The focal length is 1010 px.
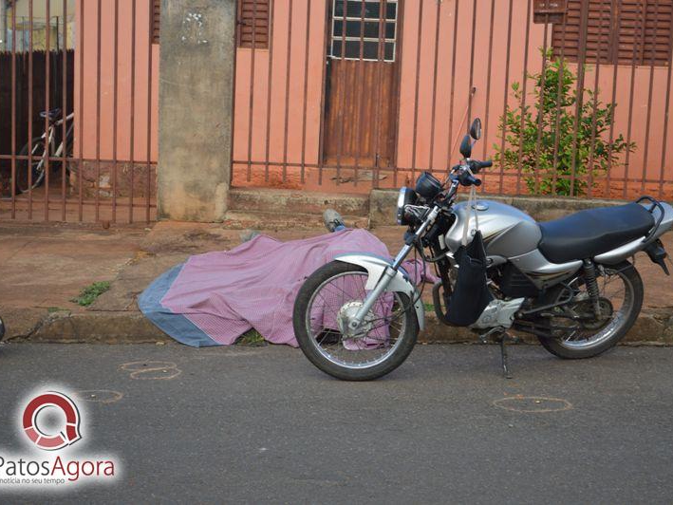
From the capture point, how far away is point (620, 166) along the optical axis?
1149cm

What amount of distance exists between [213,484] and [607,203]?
6263 millimetres

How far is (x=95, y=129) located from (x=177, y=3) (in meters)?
3.53

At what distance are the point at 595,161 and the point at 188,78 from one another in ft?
13.9

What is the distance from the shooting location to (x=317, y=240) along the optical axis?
7.36m

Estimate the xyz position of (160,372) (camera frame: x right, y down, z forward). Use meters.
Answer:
(-0.98, 0.67, 5.68)

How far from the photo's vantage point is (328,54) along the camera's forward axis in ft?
39.6

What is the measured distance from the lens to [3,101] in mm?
13343

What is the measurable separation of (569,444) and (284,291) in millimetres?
2612

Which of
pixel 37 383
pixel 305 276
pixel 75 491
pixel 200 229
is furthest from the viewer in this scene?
pixel 200 229

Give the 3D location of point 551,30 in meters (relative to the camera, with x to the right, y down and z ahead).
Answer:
(2.51, -2.58, 11.74)

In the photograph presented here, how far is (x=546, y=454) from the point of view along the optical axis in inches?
172

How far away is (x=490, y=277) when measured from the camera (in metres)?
5.74

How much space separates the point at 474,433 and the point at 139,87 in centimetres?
855

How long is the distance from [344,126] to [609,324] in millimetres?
6620

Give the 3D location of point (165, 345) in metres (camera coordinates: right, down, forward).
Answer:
(-1.08, 0.58, 6.40)

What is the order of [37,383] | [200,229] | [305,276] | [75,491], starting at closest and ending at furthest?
1. [75,491]
2. [37,383]
3. [305,276]
4. [200,229]

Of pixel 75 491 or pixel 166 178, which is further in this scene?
pixel 166 178

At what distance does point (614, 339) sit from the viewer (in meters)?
6.05

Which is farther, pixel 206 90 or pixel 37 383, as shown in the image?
pixel 206 90

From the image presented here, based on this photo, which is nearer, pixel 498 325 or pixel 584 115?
pixel 498 325

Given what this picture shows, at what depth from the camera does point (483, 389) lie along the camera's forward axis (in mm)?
5371

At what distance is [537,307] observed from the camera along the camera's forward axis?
19.0 ft
